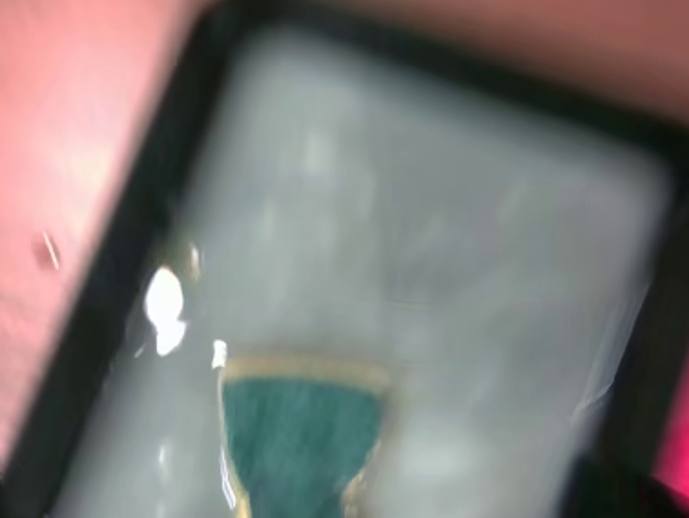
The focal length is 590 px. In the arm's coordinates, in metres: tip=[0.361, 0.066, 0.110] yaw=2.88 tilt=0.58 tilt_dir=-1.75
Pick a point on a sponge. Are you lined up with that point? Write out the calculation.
Sponge: pixel (298, 469)
Going straight down, the gripper lands at: (309, 411)
Offset right in the image ≈ -0.004 m
Offset up in the image ≈ -0.021 m
Image right, in the arm's axes = (cos(yaw), sin(yaw)) = (cos(2.88), sin(2.88)) = (-0.966, 0.259)
Image up, in the arm's axes = (-sin(yaw), cos(yaw)) = (-0.259, -0.966)
Move = offset right * image right + offset up * image up = -0.004 * (-0.966, 0.259) + (-0.021) * (-0.259, -0.966) = (0.009, 0.019) m
Goal = tip + move = (0.361, 0.066) + (0.009, 0.019) = (0.370, 0.085) m
Distance to move = sqrt(0.009^2 + 0.019^2) = 0.021 m
Lined up (within 0.02 m)? 0.021 >= 0.02, so no
